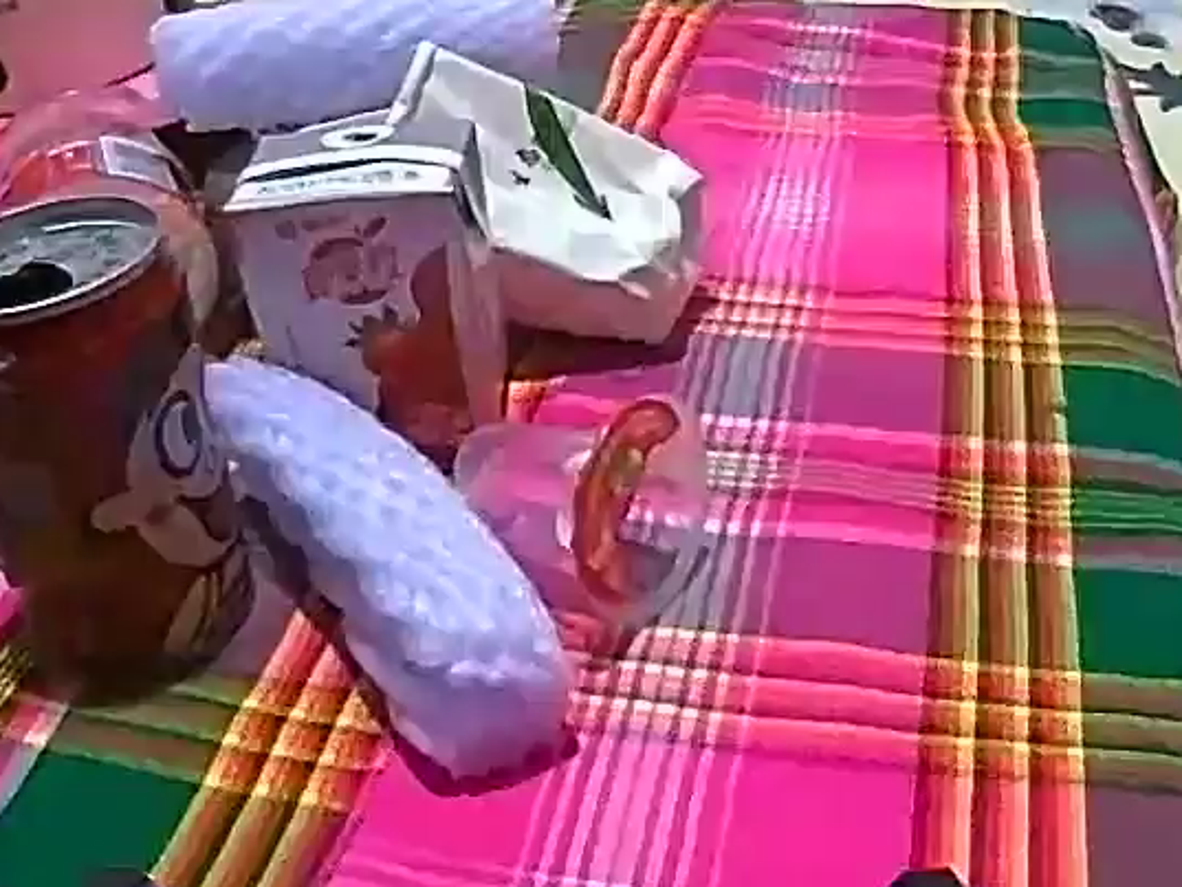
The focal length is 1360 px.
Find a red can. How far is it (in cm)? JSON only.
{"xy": [56, 309], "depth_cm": 22.0}
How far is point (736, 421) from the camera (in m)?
0.319
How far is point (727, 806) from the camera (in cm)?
22.9
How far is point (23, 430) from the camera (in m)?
0.230
